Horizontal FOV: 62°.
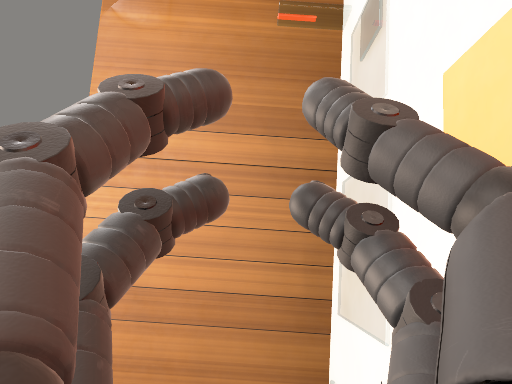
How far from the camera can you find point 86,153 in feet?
0.28

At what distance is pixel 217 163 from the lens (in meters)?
1.89

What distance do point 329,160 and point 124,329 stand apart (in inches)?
44.89

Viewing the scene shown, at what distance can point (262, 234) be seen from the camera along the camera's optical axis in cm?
184.1

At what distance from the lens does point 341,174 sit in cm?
126.3

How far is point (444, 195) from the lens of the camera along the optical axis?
0.08 metres

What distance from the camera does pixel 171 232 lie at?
0.13 m

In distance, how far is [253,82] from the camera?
6.394 ft

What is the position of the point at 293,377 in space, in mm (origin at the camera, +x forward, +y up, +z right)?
(1751, -766, 155)

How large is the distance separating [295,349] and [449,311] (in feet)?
6.00

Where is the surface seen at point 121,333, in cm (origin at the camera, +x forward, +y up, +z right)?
(177.0, -59.1, -56.2)

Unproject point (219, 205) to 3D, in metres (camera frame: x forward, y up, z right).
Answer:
(0.138, -0.004, -0.012)

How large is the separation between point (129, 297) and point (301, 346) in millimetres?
752

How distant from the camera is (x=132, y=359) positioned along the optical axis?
5.756 feet

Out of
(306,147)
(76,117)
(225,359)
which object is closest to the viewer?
(76,117)

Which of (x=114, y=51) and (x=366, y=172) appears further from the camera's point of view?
(x=114, y=51)

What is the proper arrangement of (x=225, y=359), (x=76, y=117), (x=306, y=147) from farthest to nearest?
(x=306, y=147), (x=225, y=359), (x=76, y=117)

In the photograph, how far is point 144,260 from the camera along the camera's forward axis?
0.385 feet

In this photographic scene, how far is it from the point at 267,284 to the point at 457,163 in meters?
1.77

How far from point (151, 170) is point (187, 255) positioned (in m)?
0.41

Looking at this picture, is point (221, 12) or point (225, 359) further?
point (221, 12)

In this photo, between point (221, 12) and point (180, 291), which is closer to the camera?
point (180, 291)

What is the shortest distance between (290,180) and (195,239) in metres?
0.49
